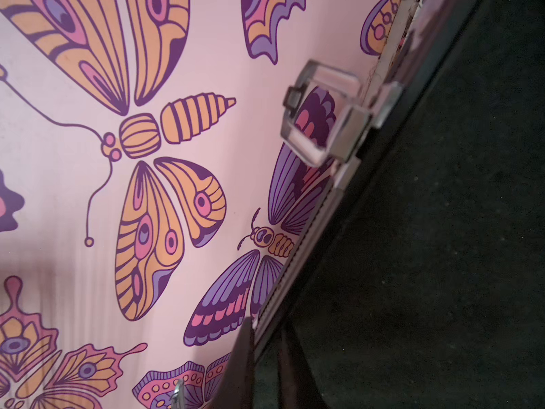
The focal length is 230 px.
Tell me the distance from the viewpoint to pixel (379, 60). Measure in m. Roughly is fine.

about 0.29 metres

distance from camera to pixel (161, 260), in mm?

about 267 millimetres

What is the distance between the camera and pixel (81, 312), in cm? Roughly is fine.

about 25 centimetres

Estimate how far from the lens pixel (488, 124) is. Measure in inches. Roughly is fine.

about 2 inches

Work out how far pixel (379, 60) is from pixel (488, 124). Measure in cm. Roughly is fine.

about 29 centimetres

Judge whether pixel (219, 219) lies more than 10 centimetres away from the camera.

yes

